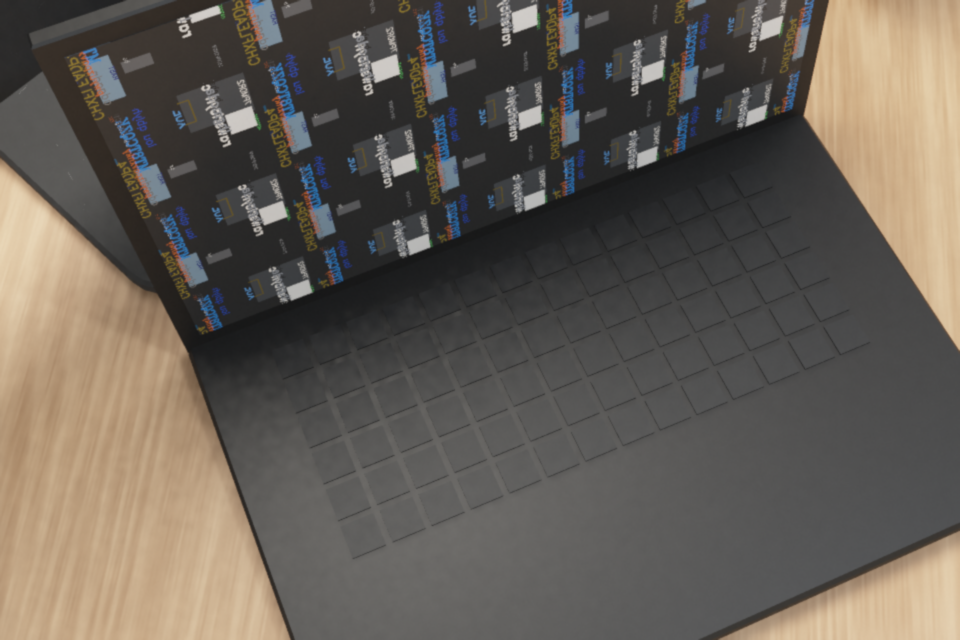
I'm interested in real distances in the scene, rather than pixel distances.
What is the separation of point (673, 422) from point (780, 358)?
0.061m

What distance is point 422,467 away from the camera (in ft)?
1.929

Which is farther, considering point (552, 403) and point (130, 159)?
point (552, 403)

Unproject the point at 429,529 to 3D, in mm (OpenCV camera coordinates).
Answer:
(-23, 94, 576)

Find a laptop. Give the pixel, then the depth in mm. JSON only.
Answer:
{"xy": [523, 306], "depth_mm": 623}

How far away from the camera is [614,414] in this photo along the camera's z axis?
59.7cm

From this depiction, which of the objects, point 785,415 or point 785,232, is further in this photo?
point 785,232

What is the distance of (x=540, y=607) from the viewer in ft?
1.834

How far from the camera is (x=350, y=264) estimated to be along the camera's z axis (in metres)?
0.616

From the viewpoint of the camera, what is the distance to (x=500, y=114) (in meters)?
0.572

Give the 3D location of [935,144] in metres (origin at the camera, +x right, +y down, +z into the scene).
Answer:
(0.239, -0.092, 0.674)

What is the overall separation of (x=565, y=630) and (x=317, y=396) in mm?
158

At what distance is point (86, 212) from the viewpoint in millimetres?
657

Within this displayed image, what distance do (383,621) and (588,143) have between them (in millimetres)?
242

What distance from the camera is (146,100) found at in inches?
19.04

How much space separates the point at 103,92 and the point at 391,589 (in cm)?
24.3

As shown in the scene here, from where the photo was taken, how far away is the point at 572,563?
1.862ft

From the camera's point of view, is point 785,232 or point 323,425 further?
point 785,232
